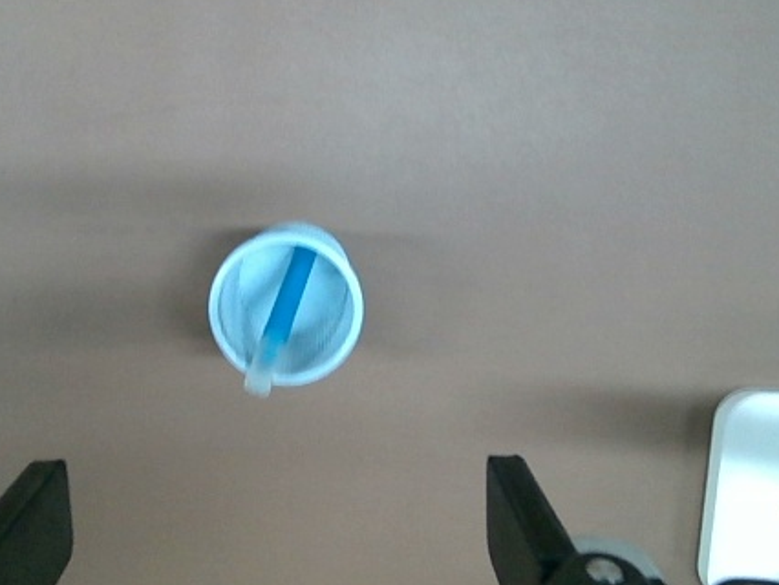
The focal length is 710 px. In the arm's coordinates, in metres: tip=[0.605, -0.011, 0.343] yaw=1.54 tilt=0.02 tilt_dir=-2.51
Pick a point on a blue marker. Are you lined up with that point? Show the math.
Blue marker: pixel (258, 375)
Spot straight below the gripper: (311, 257)
Gap right in the picture ≈ -0.029 m
Gap up in the picture ≈ -0.057 m
Picture right, in the arm's axes = (cos(yaw), sin(yaw)) = (cos(1.54), sin(1.54)) = (0.031, 1.000)
Picture up, in the arm's axes = (-sin(yaw), cos(yaw)) = (-1.000, 0.031)
Move = gap right × picture right + gap up × picture up = -0.029 × (0.031, 1.000) + (-0.057) × (-1.000, 0.031) = (0.056, -0.031) m
Goal = tip + move = (0.605, -0.011) + (0.056, -0.031) = (0.661, -0.042) m
Distance to move = √(0.056² + (-0.031)²) = 0.064 m
Lined up (within 0.02 m)? 0.064 ≥ 0.02, so no
